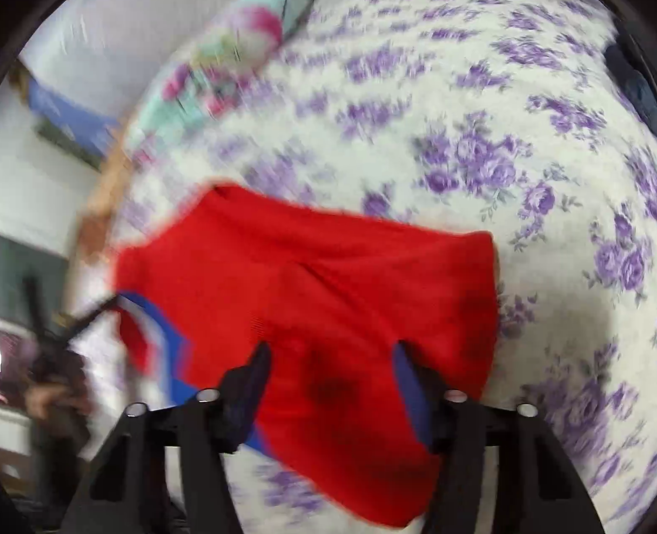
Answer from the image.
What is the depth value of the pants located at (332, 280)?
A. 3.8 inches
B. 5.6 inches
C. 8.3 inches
B. 5.6 inches
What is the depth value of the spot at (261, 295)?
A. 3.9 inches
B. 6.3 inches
B. 6.3 inches
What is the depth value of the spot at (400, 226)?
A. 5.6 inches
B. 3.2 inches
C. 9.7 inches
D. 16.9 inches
A. 5.6 inches
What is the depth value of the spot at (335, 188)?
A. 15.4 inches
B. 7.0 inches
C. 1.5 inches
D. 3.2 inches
B. 7.0 inches
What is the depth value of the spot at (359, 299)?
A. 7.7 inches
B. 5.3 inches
B. 5.3 inches
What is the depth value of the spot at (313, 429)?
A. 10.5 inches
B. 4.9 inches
B. 4.9 inches
